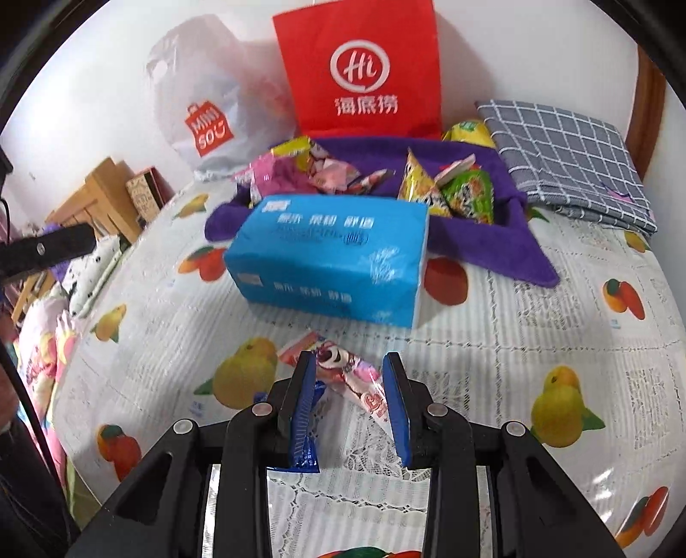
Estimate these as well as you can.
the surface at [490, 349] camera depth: 17.5 cm
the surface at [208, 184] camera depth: 42.7 cm
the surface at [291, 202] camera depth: 21.9 cm
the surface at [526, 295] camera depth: 19.6 cm
